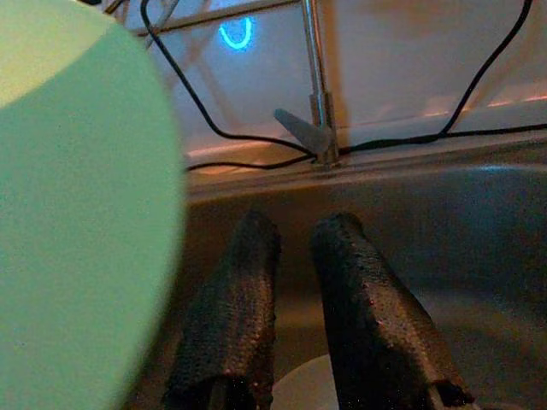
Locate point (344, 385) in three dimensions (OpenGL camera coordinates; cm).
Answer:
(1.5, -3.8, -7.0)

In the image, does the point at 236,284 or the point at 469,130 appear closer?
the point at 236,284

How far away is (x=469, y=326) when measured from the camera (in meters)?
0.367

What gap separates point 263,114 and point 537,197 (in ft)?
1.052

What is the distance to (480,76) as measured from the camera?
39.2 cm

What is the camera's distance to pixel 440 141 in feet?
1.424

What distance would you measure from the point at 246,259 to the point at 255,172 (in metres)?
0.395

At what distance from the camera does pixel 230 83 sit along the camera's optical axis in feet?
1.503

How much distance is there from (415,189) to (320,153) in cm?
11.2

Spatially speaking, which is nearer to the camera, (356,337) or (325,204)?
(356,337)

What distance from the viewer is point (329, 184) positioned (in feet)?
1.281

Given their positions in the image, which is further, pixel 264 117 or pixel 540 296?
pixel 264 117

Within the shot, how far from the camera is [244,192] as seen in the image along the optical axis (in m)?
0.408

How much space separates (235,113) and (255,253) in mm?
420

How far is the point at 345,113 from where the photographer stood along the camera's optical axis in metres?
0.458

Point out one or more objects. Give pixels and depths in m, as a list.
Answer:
- faucet [317, 86]: 0.395 m

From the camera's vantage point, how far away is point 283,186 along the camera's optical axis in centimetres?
40.2

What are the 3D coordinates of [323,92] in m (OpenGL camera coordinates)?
(0.059, 0.126, -0.397)
